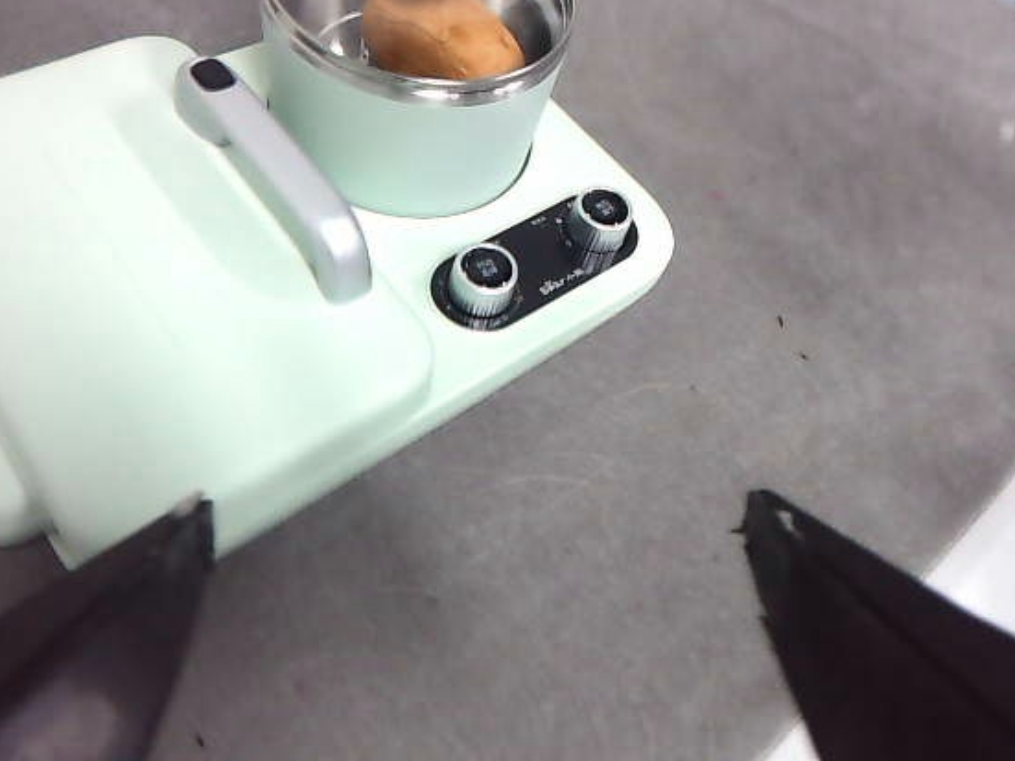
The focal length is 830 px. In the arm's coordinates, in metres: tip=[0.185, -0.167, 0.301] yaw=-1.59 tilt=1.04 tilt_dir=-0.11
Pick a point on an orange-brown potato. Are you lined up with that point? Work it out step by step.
Orange-brown potato: pixel (439, 28)
Where the gripper would land if it went straight down: below the image
Offset right in the image ≈ -0.002 m
Offset up in the image ≈ 0.321 m
Image right, in the arm's axes = (cos(yaw), sin(yaw)) = (cos(-1.59), sin(-1.59)) = (-0.019, -1.000)
Image up, in the arm's axes = (-sin(yaw), cos(yaw)) = (1.000, -0.019)
Move = offset right * image right + offset up * image up = -0.002 * (-0.019, -1.000) + 0.321 * (1.000, -0.019) = (0.321, -0.004) m
Target = tip + move = (0.185, -0.167) + (0.321, -0.004) = (0.506, -0.171) m
Distance to move = sqrt(0.321^2 + (-0.004)^2) = 0.321 m
Lined up (within 0.02 m)? 0.321 >= 0.02, so no
